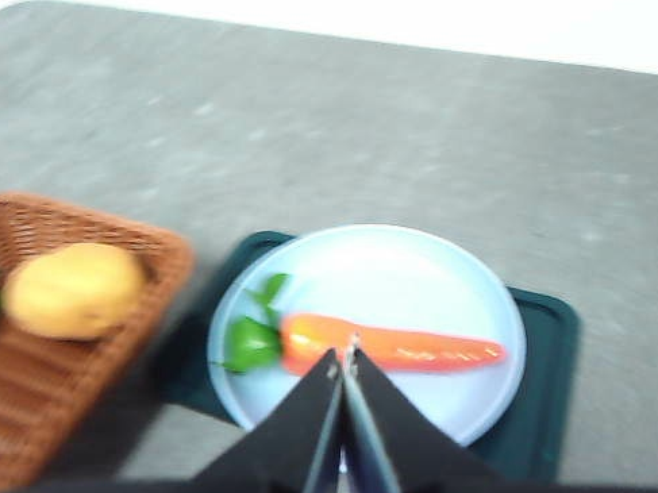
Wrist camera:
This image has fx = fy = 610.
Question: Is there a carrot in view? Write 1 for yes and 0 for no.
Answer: 1

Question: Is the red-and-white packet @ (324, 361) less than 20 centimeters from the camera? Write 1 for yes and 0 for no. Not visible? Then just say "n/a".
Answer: n/a

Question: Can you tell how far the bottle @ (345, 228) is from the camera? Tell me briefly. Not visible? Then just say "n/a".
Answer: n/a

